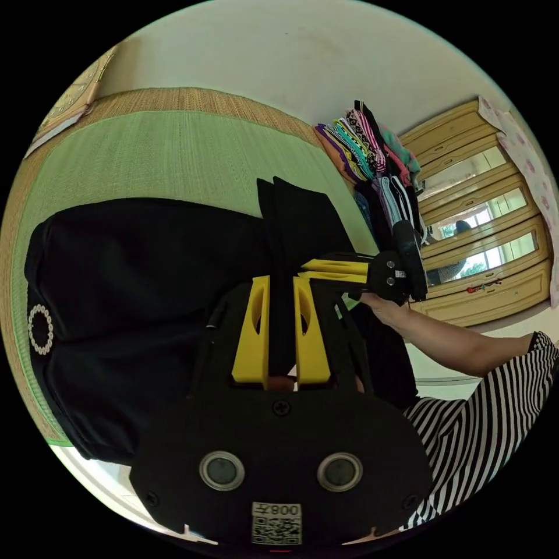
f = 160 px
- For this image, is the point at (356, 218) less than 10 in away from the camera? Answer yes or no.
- no
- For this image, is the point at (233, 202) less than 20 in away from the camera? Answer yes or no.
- yes
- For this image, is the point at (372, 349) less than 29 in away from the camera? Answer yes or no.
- yes
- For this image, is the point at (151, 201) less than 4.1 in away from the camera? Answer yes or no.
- no
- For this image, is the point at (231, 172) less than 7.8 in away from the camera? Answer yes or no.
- no
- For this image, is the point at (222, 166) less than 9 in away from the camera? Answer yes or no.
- no
